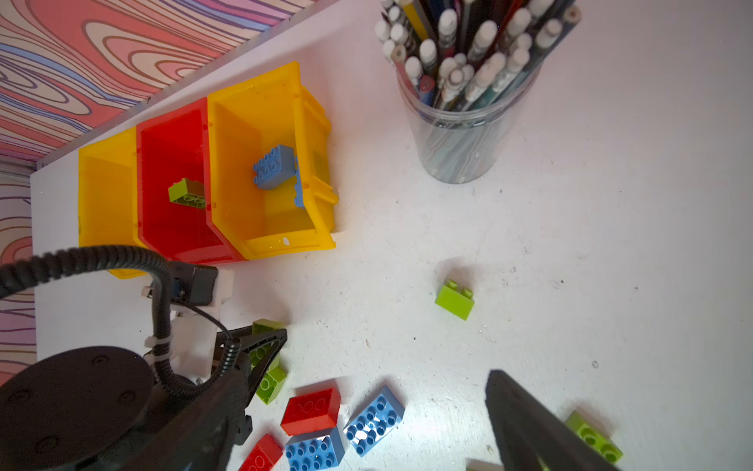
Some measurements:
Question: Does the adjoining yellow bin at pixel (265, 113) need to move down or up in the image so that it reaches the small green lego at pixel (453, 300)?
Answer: down

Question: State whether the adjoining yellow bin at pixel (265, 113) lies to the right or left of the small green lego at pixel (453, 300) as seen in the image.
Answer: left

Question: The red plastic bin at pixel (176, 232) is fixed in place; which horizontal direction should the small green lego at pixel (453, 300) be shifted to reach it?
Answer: left

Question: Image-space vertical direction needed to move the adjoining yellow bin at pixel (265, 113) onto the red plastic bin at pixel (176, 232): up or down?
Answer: down

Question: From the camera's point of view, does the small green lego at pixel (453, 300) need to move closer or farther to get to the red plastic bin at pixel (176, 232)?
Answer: farther

